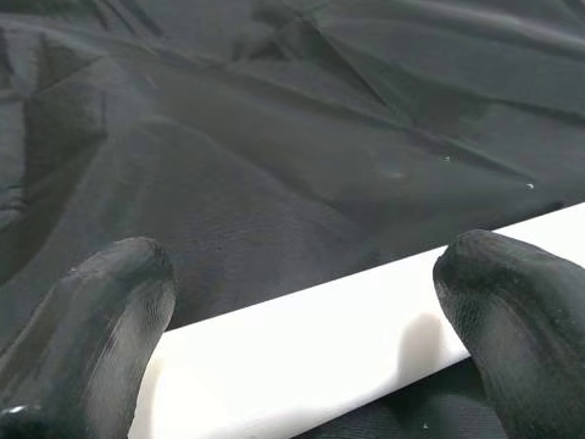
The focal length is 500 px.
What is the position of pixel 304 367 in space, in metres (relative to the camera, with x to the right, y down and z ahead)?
(0.003, 0.035, 0.119)

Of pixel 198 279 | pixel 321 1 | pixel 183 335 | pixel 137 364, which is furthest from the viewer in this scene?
pixel 321 1

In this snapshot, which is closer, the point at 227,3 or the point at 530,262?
the point at 530,262

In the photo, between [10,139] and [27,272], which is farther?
[10,139]

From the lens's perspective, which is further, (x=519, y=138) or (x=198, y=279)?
(x=519, y=138)

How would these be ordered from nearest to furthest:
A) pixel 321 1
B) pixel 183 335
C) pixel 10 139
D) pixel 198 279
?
pixel 183 335
pixel 198 279
pixel 10 139
pixel 321 1

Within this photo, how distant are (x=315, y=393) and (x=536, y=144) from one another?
0.602 ft

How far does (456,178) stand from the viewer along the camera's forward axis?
0.219 meters

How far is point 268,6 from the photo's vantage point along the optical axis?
0.366 m

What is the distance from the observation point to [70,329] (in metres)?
0.063

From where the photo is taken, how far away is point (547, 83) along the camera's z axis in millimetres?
285

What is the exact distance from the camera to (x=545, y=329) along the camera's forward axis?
0.070 m

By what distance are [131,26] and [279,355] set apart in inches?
12.31

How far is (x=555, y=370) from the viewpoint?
6.8 centimetres

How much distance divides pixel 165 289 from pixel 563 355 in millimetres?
68

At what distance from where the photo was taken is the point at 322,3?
36.4 cm

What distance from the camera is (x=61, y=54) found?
0.325 m

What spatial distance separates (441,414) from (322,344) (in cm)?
4.4

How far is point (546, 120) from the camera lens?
0.258 metres

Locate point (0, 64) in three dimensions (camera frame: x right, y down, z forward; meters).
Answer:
(-0.189, -0.101, 0.315)

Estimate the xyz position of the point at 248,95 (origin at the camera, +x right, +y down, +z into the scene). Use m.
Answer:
(-0.024, -0.068, 0.274)

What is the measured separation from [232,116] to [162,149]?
4.4 cm

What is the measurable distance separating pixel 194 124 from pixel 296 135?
5.2 cm
